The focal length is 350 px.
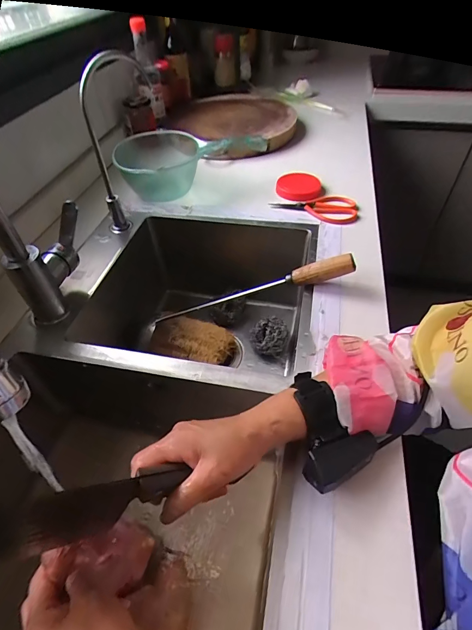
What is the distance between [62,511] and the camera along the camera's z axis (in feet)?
0.845

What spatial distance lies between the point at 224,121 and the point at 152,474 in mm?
1041

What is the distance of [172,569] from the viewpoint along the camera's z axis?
422mm

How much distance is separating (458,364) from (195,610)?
1.324ft

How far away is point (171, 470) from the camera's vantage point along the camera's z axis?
0.920 ft

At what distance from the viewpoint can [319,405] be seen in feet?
1.067

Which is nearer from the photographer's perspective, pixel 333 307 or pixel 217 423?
pixel 217 423

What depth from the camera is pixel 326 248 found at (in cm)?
58.0

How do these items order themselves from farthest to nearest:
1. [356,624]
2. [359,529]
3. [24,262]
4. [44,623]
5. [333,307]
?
[333,307] > [24,262] > [359,529] > [356,624] > [44,623]

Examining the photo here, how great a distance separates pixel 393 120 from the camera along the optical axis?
108.0cm

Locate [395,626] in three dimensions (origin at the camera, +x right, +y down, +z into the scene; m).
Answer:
(0.121, 0.236, 0.265)

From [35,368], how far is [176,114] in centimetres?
95.8

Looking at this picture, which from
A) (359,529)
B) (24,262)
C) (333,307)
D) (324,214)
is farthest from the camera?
(324,214)

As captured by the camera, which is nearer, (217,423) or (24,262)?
(217,423)

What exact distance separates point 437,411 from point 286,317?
0.441 meters

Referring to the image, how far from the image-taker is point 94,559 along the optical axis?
1.008 feet

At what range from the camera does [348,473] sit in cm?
32.4

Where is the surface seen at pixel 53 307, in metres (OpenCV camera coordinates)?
(-0.250, -0.010, 0.478)

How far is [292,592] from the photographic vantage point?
11.13 inches

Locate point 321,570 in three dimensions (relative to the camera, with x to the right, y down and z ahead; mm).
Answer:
(71, 212, 291)

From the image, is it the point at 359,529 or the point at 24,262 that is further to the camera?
the point at 24,262

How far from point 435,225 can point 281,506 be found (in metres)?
1.306

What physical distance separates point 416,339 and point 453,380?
0.049 metres
